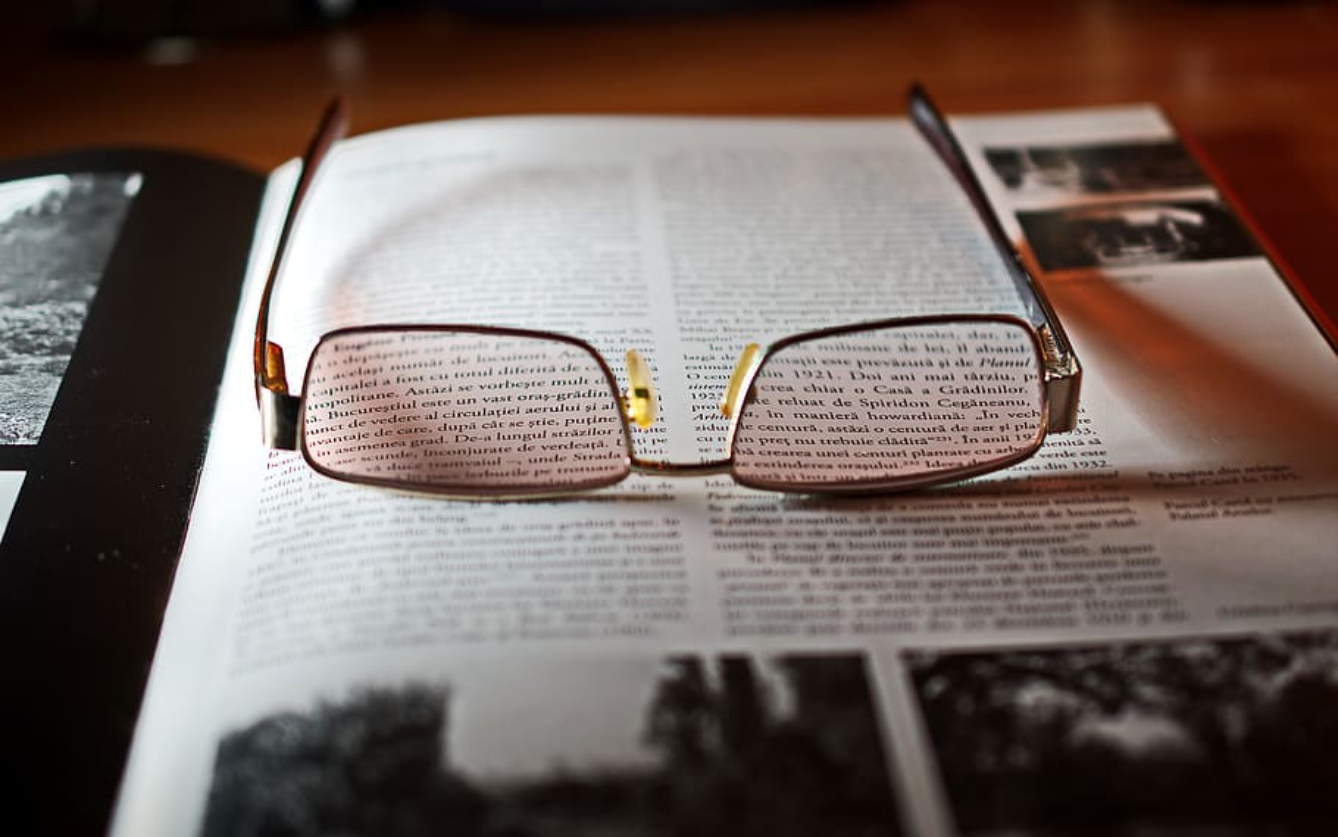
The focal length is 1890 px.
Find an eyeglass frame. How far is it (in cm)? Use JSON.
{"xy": [743, 378], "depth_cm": 31.7}
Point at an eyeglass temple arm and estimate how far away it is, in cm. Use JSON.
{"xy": [272, 352], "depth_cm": 32.7}
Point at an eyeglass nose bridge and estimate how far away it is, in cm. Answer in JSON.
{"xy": [650, 411], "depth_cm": 31.8}
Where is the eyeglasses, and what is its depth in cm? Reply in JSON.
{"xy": [590, 421], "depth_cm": 31.2}
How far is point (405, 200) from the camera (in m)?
0.377
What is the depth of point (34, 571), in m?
0.294
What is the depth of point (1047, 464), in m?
0.308
